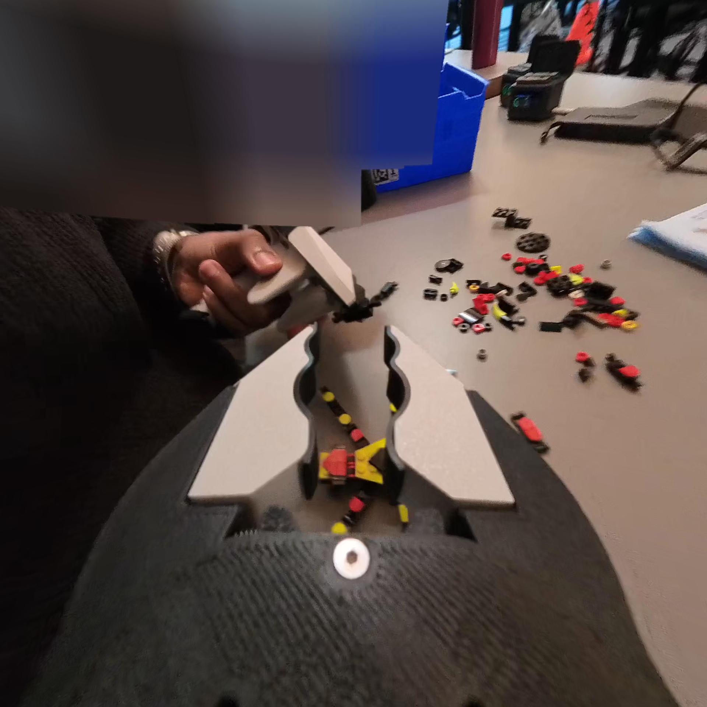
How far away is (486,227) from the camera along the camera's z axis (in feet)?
1.17

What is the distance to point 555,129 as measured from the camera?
1.586ft

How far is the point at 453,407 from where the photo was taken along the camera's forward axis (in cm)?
8.6

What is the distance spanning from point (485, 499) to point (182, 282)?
26.0cm

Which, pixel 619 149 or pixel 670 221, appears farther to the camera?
pixel 619 149

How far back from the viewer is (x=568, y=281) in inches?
10.24

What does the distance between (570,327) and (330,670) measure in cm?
27.6

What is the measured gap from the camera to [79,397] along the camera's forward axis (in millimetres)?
165

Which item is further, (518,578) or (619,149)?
(619,149)

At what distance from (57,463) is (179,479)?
13.9 centimetres

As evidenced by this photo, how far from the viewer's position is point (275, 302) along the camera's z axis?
0.767 feet

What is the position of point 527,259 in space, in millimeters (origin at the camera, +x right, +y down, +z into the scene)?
(172, -93, 293)

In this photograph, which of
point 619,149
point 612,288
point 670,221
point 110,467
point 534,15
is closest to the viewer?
point 110,467

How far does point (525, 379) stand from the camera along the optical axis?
221 mm

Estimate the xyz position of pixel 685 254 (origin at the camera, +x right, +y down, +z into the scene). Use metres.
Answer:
(0.285, -0.085, 0.255)

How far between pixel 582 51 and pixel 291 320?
12.886ft

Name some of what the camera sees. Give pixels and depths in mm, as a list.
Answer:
- booklet (677, 237): 263 mm
- grey table (619, 471): 171 mm
- blue bin (457, 126): 405 mm

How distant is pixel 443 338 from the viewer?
264mm
